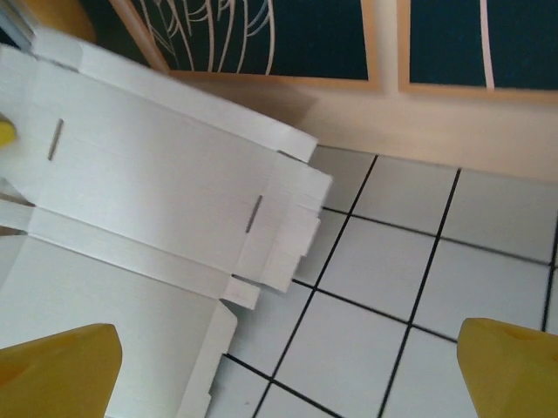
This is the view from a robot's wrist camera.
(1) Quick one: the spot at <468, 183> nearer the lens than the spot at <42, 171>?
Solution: Nope
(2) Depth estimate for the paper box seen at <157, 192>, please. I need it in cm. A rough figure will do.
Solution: 33 cm
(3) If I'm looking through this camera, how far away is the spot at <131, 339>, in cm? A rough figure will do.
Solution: 32 cm
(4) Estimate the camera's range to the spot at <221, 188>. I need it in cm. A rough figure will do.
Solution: 33 cm
